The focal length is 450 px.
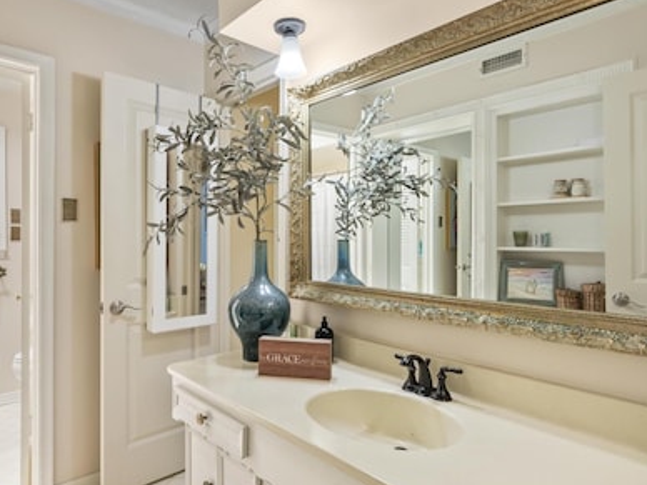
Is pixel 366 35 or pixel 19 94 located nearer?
pixel 366 35

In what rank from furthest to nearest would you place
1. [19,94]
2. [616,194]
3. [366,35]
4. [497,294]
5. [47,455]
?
[19,94] → [47,455] → [366,35] → [497,294] → [616,194]

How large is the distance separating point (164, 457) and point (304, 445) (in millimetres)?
1671

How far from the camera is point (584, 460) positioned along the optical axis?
0.97 metres

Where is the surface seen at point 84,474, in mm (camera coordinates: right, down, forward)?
(-1190, 1149, 2153)

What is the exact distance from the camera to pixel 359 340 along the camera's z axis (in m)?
1.62

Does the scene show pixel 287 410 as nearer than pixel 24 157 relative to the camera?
Yes

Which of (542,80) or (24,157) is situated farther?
(24,157)

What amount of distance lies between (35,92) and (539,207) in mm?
2118

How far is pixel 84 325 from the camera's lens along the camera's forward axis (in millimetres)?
2134

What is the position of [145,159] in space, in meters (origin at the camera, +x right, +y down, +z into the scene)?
(-0.91, -0.42, 2.22)

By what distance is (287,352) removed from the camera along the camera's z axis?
1458 mm

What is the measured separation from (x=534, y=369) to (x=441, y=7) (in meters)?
1.09

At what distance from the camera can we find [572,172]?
1137 mm

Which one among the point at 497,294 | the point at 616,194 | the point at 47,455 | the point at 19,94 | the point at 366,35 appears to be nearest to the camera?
the point at 616,194

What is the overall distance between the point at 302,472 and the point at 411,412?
396mm

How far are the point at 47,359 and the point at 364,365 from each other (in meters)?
1.47

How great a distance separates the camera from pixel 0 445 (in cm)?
263

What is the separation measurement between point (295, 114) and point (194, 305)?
3.96 ft

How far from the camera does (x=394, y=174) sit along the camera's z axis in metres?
1.56

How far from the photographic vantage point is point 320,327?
5.60ft

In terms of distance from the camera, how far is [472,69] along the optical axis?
52.8 inches

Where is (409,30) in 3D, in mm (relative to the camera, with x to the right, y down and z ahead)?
(276, -695, 1491)
